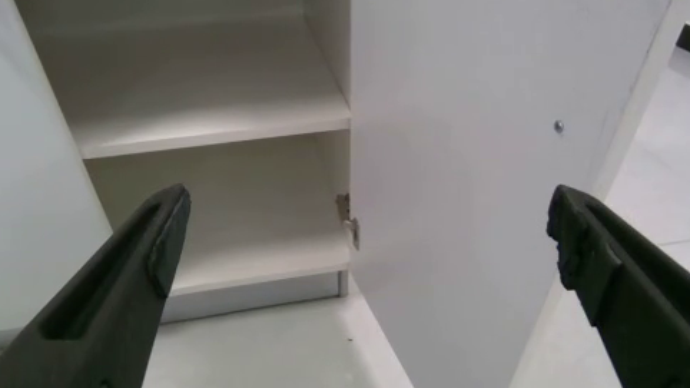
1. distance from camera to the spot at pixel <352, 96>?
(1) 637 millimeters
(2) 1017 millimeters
1
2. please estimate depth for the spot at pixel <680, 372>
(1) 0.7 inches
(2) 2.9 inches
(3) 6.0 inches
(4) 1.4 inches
2
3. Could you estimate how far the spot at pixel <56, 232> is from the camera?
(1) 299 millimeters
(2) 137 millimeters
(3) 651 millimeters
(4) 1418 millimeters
3
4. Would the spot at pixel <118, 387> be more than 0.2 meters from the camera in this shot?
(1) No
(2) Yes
1
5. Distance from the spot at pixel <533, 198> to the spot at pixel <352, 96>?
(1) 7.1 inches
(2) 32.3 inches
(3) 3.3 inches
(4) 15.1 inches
4
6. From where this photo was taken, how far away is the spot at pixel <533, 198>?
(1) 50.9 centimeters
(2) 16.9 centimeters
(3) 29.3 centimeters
3
